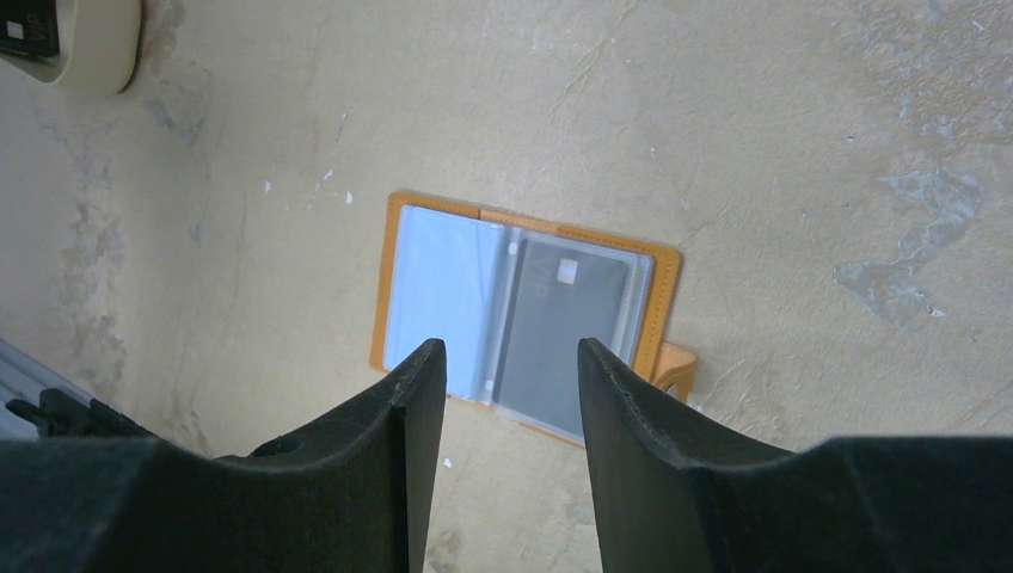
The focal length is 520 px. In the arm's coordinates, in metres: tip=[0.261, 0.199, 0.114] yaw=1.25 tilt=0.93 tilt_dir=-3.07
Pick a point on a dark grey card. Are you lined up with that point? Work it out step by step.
Dark grey card: pixel (571, 281)
Spot straight below the gripper: (611, 316)
Gap right in the picture ≈ -0.020 m
Gap up in the picture ≈ 0.016 m
Picture right, in the arm's axes = (cos(yaw), sin(yaw)) = (cos(1.25), sin(1.25)) = (0.315, 0.949)
Picture up, in the arm's axes = (-sin(yaw), cos(yaw)) = (-0.949, 0.315)
Move = gap right * picture right + gap up * picture up = -0.020 * (0.315, 0.949) + 0.016 * (-0.949, 0.315) = (-0.021, -0.014) m
Target = tip + move = (0.261, 0.199) + (-0.021, -0.014) = (0.240, 0.185) m
Distance to move = sqrt((-0.021)^2 + (-0.014)^2) = 0.025 m
Lined up (within 0.02 m)? 0.025 >= 0.02, so no
